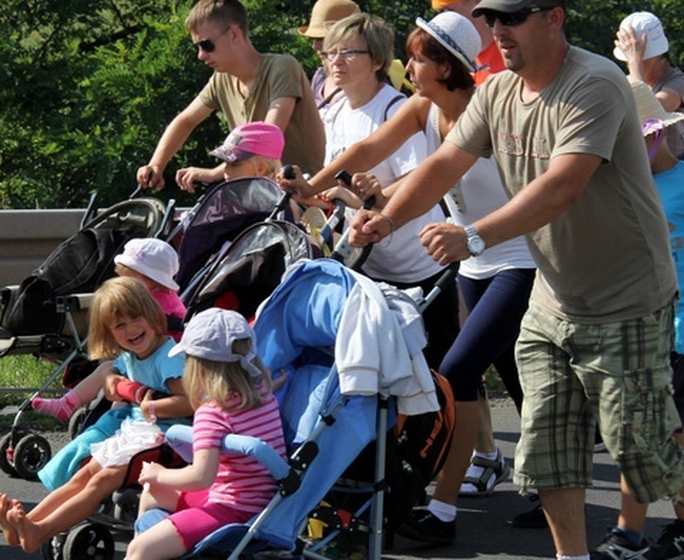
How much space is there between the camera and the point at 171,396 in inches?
229

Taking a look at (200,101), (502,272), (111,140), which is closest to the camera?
(502,272)

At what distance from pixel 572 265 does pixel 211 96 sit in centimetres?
332

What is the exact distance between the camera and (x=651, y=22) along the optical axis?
8.13m

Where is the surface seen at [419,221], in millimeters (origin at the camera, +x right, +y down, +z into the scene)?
(323, -243, 6990)

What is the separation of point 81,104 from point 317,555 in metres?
8.68

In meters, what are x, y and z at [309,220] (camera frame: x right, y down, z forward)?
(-0.14, -0.27, 7.45)

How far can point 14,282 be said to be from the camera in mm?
9079

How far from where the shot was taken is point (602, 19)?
14215 millimetres

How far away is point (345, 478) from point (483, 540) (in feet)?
4.18

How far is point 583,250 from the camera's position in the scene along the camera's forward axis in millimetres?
5296

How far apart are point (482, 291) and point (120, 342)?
64.2 inches

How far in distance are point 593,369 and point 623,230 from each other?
0.47 m

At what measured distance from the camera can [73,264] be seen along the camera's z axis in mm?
7473

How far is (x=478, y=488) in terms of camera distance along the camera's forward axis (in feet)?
24.1

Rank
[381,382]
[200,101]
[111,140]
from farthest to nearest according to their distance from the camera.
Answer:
[111,140]
[200,101]
[381,382]

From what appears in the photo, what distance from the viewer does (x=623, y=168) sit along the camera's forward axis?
5224 mm

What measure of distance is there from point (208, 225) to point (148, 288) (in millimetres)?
503

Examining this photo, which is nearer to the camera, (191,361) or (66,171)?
(191,361)

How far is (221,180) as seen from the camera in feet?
25.5

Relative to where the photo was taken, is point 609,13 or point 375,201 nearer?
point 375,201

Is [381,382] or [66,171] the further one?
[66,171]

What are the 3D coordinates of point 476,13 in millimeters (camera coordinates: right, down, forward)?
(425, -840, 5301)
